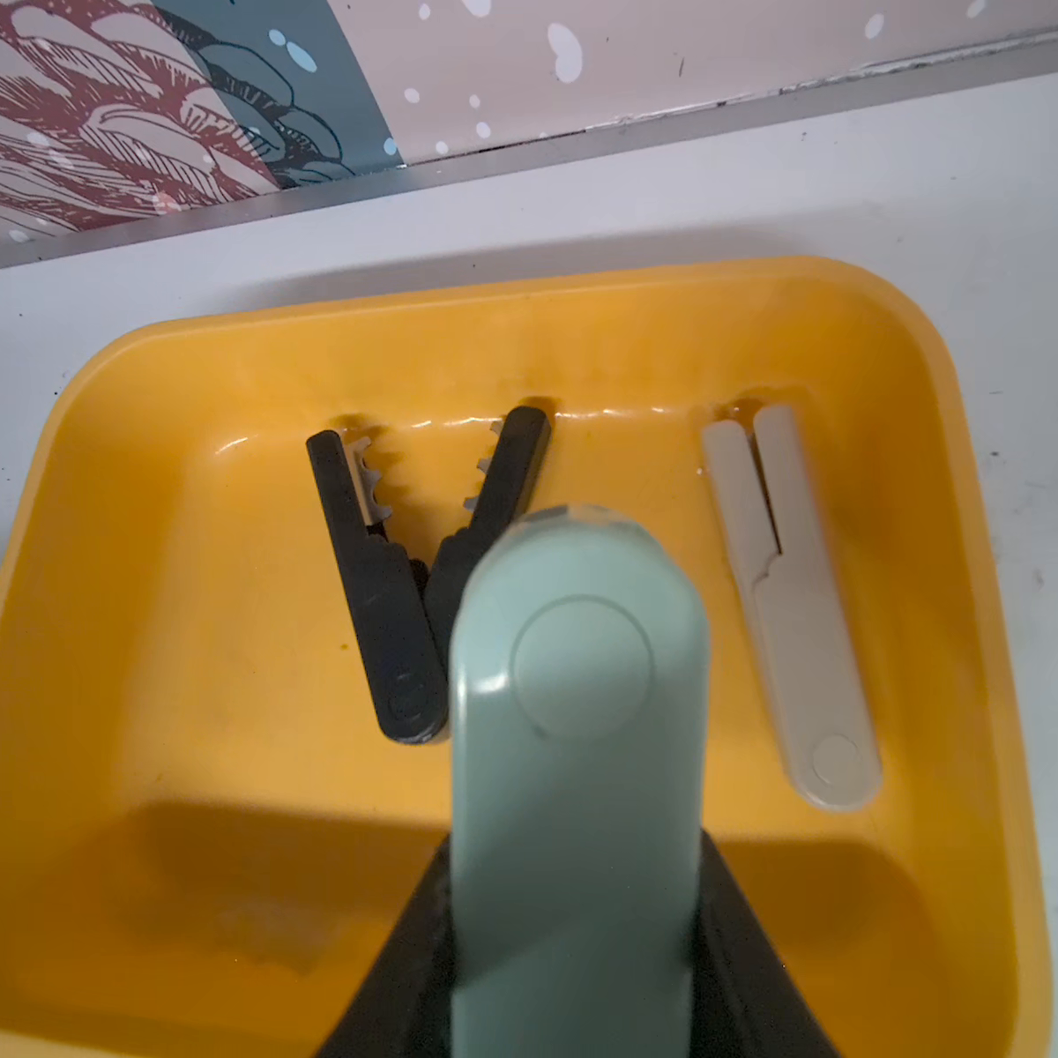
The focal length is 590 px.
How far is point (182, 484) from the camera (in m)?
0.297
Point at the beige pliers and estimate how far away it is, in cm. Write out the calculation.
Position in the image: (798, 606)
Edges: (747, 624), (840, 601)
Span in the image = sqrt((840 - 747)^2 + (624 - 601)^2) = 96 px
Physical span: about 3.4 cm
Depth = focal length * physical span / span in the image = 590 * 3.4 / 96 = 20.9 cm
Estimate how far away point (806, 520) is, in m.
0.226
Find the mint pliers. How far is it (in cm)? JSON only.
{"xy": [577, 733], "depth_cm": 7.2}
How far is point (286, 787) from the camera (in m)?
0.261
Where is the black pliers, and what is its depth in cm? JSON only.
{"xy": [388, 597], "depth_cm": 24.4}
